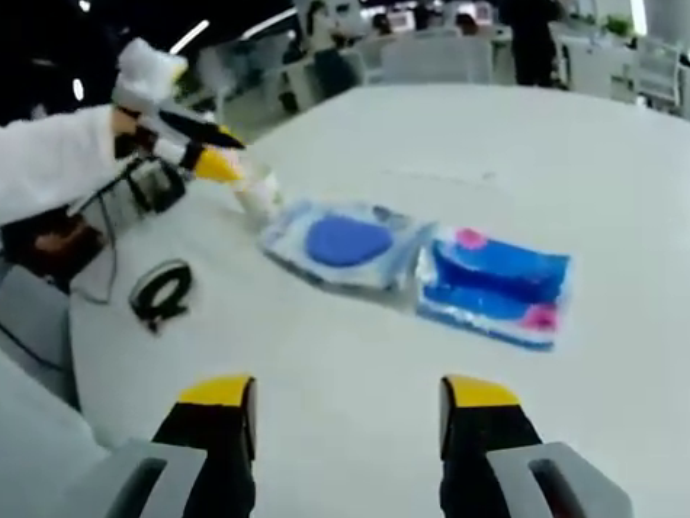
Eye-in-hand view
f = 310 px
dist the surface at column 215, row 38 to the surface at column 519, row 192 (centimeters) = 528
the surface at column 288, row 99 ↔ the surface at column 424, row 135 distance (centimeters) = 436
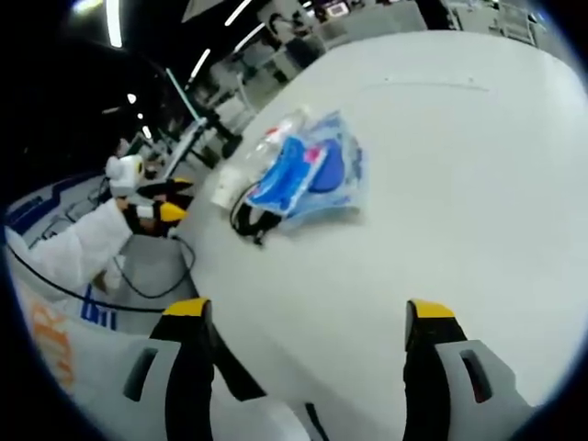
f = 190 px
dist the surface at column 322, row 127 to the surface at column 327, row 231 (centimeters) = 20
the surface at column 175, row 295 ↔ the surface at column 359, row 181 distance (centimeters) = 42
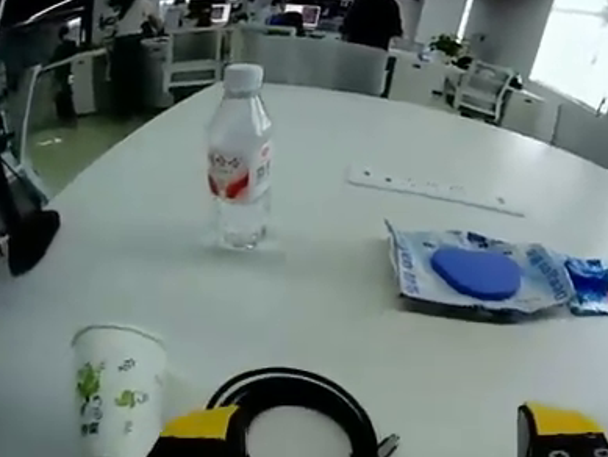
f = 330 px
dist the surface at column 339, row 432 to the surface at column 494, row 392 (centimeters) = 13
the surface at column 486, row 266 ↔ the surface at column 588, row 313 distance (centimeters) = 15
